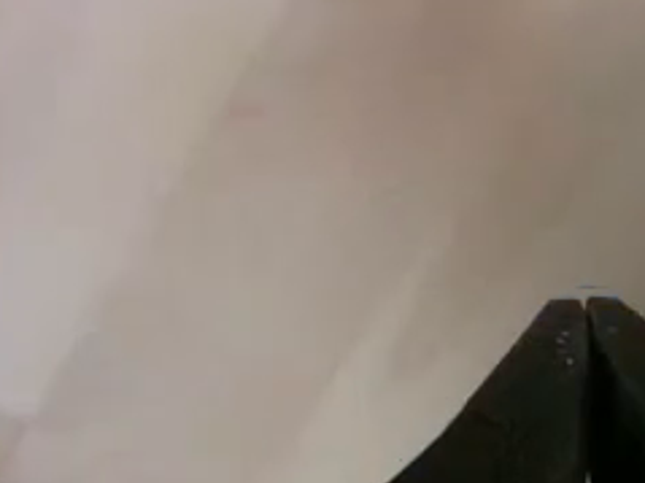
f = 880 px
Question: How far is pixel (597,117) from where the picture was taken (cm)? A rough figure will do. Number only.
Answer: 17

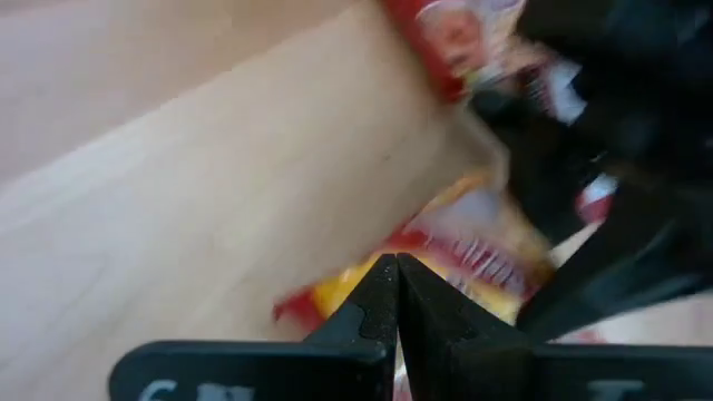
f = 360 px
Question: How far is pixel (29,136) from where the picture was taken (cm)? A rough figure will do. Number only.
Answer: 11

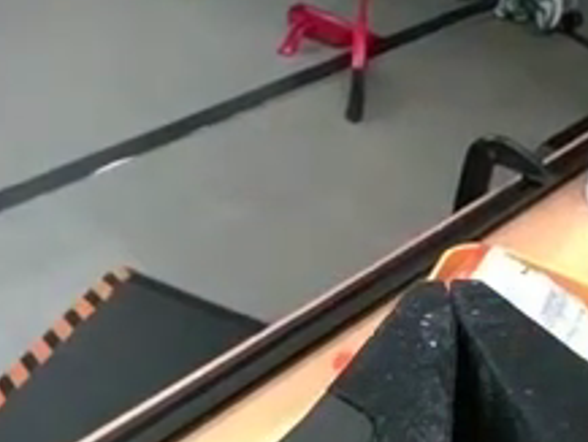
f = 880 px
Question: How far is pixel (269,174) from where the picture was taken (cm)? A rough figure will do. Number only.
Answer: 212

